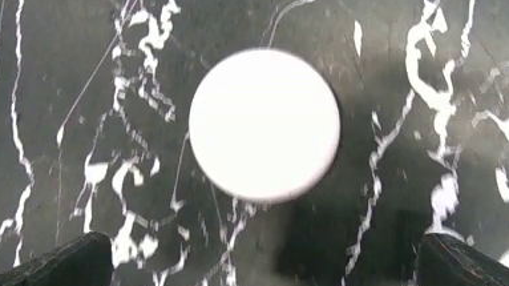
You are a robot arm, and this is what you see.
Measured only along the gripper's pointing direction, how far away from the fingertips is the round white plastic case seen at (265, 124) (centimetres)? I'd say 3.6 cm.
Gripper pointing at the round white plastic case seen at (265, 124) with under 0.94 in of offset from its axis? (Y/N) Y
